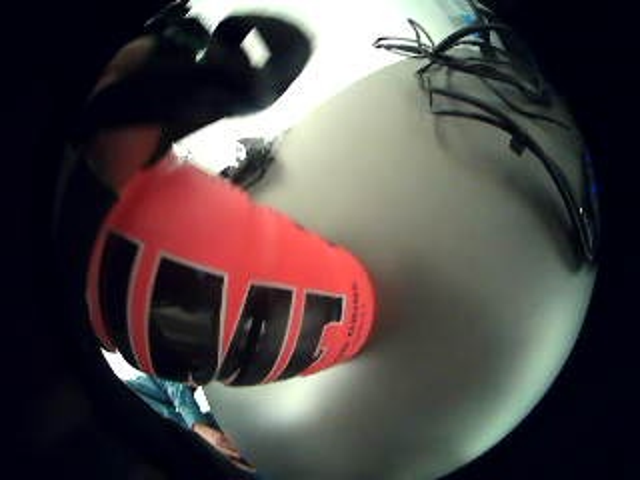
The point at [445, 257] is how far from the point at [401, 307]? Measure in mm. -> 34 millimeters.
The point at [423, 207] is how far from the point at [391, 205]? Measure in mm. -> 20 millimeters.
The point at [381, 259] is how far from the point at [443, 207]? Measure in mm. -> 46 millimeters.
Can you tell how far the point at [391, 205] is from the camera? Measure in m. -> 0.089 meters.
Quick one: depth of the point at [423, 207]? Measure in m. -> 0.076 meters.
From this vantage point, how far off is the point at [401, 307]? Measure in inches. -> 2.7 inches.
